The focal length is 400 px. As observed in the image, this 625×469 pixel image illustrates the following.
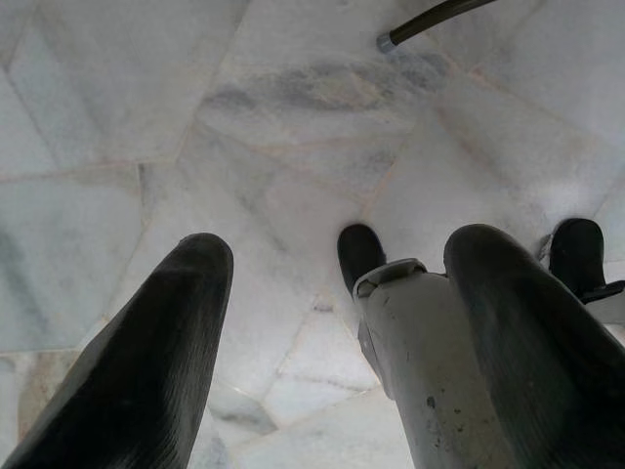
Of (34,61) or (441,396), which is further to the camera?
(34,61)

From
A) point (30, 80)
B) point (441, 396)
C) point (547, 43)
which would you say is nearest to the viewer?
point (441, 396)

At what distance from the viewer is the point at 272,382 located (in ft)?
2.196

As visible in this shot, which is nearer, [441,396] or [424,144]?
[441,396]

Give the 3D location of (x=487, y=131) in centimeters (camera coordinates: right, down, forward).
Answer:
(27.0, -16.0, 61.5)

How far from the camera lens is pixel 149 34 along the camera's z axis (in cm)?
64.4

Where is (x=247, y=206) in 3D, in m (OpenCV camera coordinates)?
(-0.109, -0.045, 0.650)

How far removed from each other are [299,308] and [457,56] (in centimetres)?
46.8

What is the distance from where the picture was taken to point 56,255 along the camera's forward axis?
687mm

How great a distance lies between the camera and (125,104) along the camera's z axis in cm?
65.6

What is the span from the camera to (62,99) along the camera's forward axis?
667mm

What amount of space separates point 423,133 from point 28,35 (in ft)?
2.208

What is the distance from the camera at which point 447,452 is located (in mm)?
116

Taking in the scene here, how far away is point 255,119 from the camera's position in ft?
2.096

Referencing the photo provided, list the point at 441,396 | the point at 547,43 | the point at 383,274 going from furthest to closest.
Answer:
1. the point at 547,43
2. the point at 383,274
3. the point at 441,396

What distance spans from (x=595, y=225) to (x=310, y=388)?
520 millimetres

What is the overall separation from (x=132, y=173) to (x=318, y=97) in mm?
334

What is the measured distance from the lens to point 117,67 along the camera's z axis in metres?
0.653

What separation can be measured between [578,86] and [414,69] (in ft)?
0.821

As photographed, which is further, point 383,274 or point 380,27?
point 380,27

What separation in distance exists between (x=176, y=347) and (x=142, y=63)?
705mm

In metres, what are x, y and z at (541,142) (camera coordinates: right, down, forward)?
(0.352, -0.143, 0.610)

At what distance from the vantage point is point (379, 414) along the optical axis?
0.655 meters
